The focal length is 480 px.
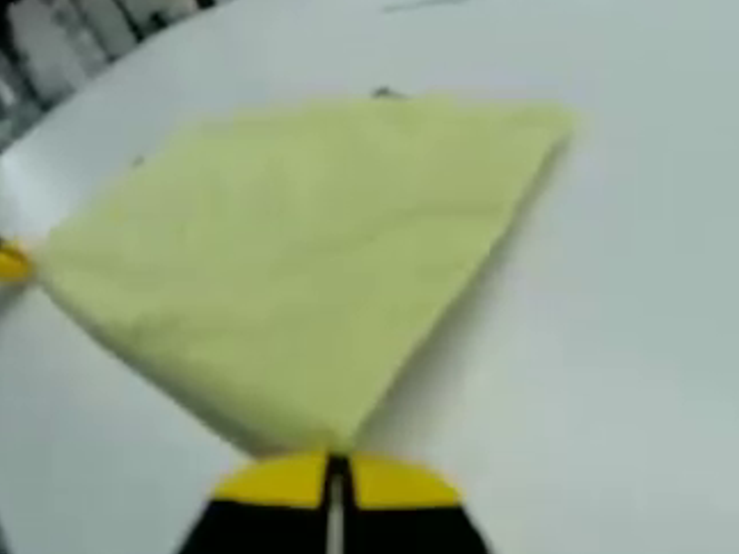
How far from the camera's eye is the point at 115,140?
0.561 m

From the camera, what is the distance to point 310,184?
9.40 inches

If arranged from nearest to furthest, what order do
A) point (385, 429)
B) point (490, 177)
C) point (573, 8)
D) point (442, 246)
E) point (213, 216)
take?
1. point (385, 429)
2. point (442, 246)
3. point (490, 177)
4. point (213, 216)
5. point (573, 8)

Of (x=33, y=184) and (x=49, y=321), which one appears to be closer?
(x=49, y=321)

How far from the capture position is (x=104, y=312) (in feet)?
0.783

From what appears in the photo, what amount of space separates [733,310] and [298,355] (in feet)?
0.477

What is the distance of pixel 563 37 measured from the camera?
290 millimetres

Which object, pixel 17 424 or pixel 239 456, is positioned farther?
pixel 17 424

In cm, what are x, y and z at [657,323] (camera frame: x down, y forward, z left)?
(1.7, 13.2, -9.1)

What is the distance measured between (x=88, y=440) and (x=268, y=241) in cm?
12.8

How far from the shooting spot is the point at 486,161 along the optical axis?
202 millimetres

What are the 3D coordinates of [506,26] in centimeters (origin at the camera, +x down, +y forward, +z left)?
(-19.8, 33.8, -11.5)

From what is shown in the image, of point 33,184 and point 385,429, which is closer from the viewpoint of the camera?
point 385,429

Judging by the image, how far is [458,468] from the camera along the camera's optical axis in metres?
0.128

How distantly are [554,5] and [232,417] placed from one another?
0.390 m

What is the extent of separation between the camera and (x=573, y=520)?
0.104 meters

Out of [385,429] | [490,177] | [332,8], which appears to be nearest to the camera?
[385,429]

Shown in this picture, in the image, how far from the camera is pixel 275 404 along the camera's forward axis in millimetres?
147

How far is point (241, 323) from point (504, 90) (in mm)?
202

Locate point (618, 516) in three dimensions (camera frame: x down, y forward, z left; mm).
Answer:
(62, 100, -64)

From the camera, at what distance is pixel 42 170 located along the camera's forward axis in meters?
0.661

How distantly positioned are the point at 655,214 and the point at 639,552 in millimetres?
122

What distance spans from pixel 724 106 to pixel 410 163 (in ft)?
0.547
